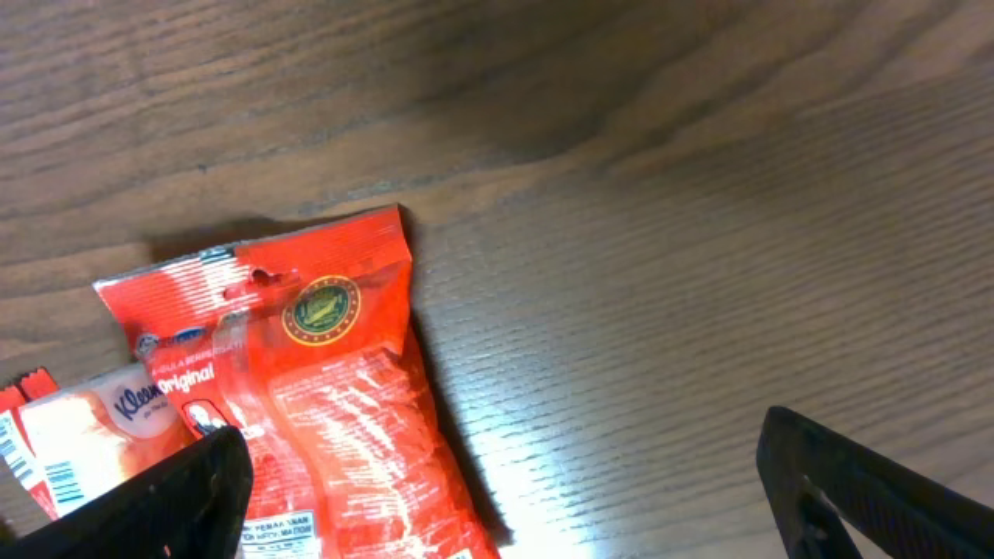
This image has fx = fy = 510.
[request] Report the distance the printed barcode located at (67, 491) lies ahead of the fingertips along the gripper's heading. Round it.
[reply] 0.04 m.
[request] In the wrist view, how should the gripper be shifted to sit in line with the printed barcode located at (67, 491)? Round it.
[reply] 0.14 m left and 0.06 m down.
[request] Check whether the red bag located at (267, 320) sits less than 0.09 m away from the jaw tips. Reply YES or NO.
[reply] NO.
